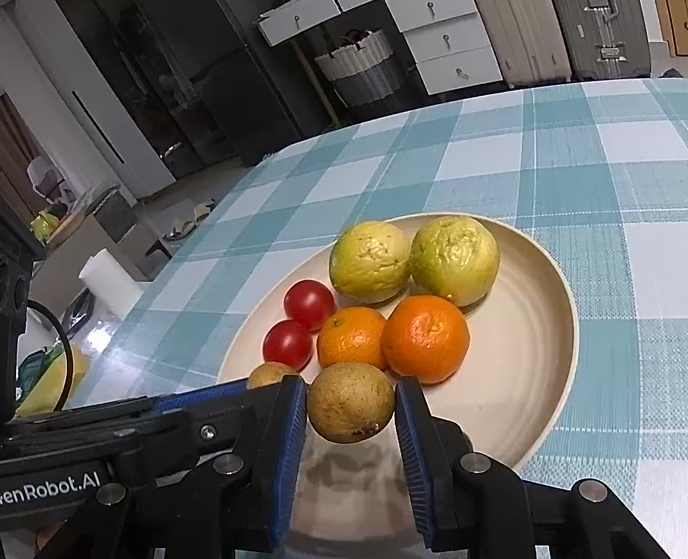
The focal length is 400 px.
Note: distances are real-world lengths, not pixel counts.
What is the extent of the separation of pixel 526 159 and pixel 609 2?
52.40 inches

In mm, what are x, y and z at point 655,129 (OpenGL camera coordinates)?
(266, 132, -242)

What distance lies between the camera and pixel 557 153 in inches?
11.00

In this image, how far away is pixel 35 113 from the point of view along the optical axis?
88.54 inches

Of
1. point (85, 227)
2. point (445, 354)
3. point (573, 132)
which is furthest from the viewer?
point (85, 227)

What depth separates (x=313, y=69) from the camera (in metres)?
1.796

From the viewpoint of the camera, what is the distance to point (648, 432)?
0.383ft

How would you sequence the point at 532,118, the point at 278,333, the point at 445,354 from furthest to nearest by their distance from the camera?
the point at 532,118 → the point at 278,333 → the point at 445,354

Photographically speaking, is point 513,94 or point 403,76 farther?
point 403,76

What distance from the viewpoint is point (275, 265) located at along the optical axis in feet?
1.139

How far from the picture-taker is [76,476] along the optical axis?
2.77 inches

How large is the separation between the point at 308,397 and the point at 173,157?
292.7 cm

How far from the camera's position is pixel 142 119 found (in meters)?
2.398

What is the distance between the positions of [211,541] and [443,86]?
1.763 meters

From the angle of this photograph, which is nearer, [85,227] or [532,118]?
[532,118]

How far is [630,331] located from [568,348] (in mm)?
48

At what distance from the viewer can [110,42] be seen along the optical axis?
1934 millimetres

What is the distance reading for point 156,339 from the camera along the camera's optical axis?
35.4 cm

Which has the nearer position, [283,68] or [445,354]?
[445,354]

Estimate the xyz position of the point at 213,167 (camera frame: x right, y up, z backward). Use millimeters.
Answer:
(-932, 806, -2649)

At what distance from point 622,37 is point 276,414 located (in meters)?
1.636

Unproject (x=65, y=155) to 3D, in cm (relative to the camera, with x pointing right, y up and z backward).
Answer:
(-229.4, 103.8, -254.5)

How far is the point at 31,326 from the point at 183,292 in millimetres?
619
